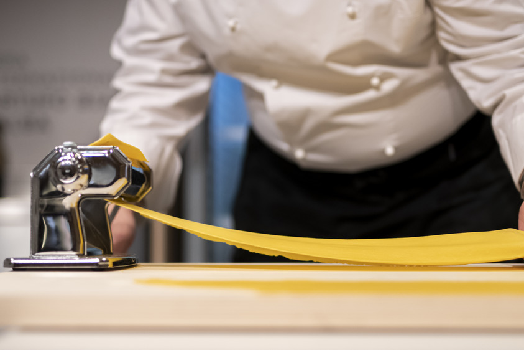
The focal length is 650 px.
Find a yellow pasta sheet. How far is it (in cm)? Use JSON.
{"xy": [365, 246], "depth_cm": 76.8}
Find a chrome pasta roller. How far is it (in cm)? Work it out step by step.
Pixel: (79, 207)
Edges: (43, 269), (115, 147)
Size in pixels = sqrt((115 - 43)^2 + (269 - 147)^2) = 142 px
Real size: about 15.9 cm
Depth = focal length * real size / size in pixels = 650 * 15.9 / 142 = 72.8 cm
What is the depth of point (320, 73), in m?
1.120
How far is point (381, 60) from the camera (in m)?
1.109
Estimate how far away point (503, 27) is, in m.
0.989
